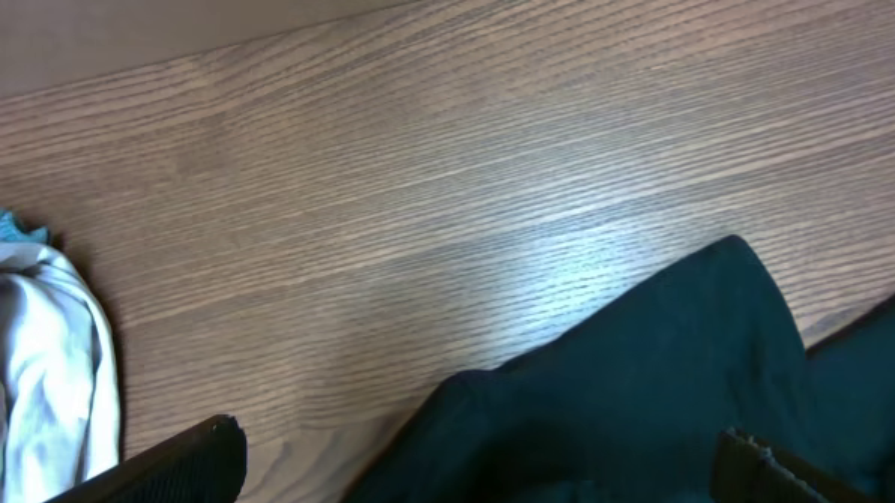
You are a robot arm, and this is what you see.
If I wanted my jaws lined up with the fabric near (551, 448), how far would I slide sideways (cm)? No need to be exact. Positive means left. -4
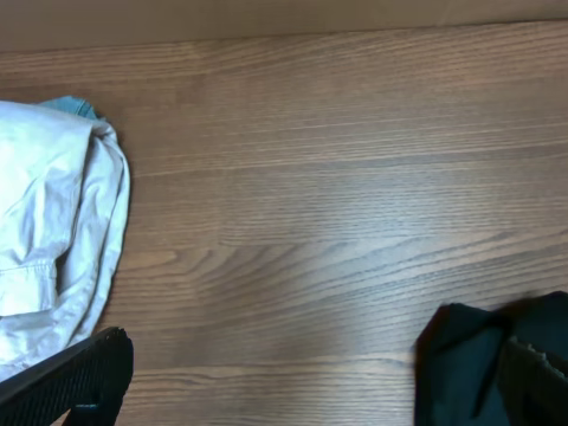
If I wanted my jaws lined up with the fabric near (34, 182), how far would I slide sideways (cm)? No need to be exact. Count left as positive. +26
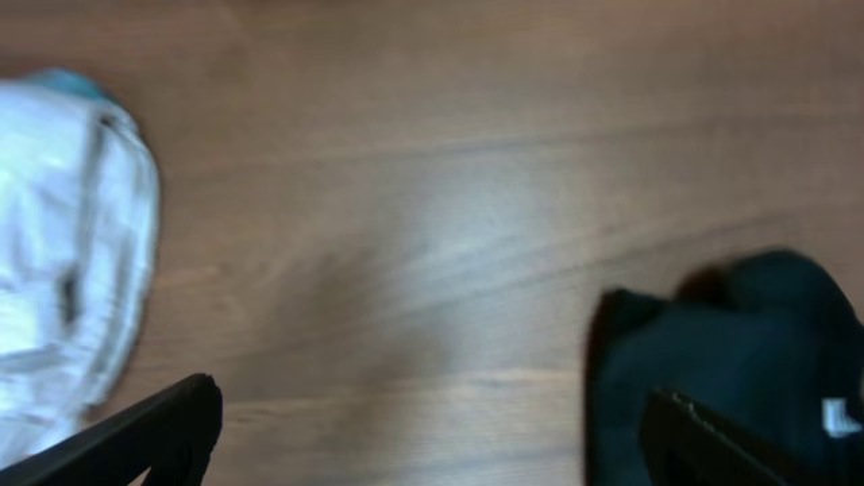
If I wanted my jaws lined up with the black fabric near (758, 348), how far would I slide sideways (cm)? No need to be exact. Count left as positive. -28
